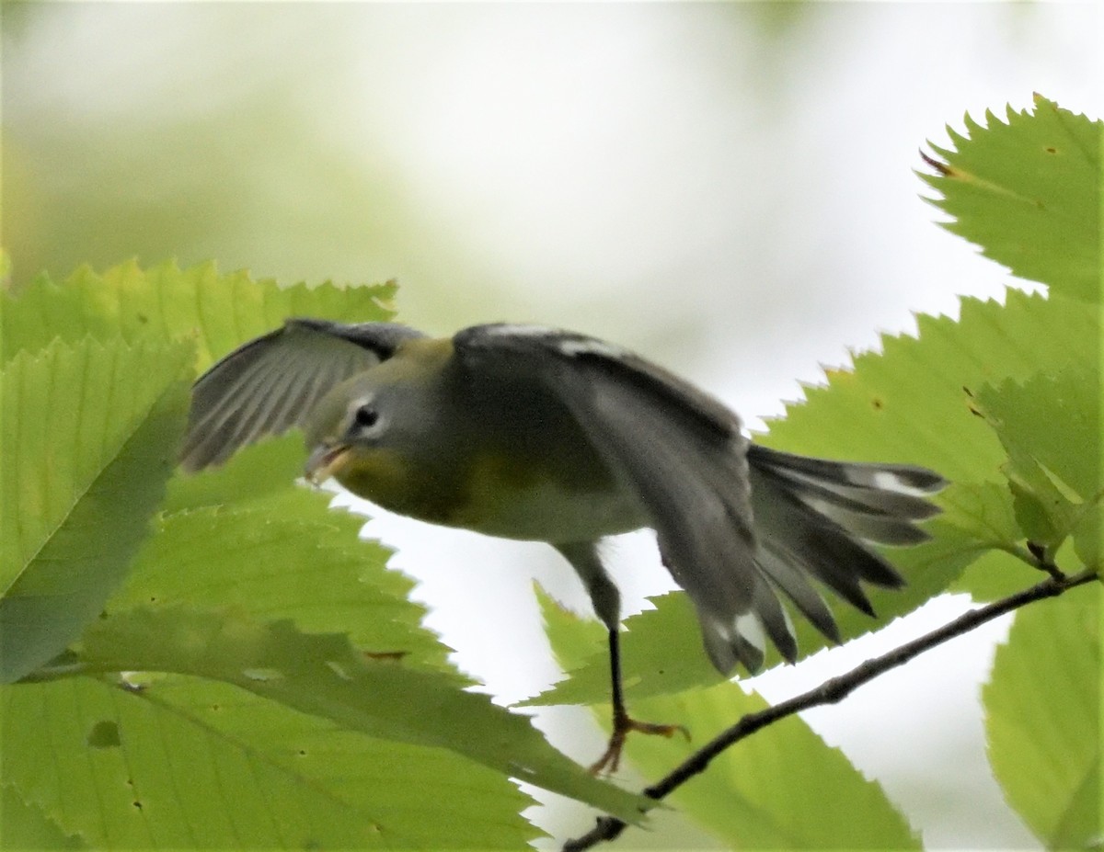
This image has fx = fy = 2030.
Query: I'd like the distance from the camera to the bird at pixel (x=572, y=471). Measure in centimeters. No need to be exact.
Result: 33 cm
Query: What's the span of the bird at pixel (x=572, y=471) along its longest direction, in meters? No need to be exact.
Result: 0.12 m
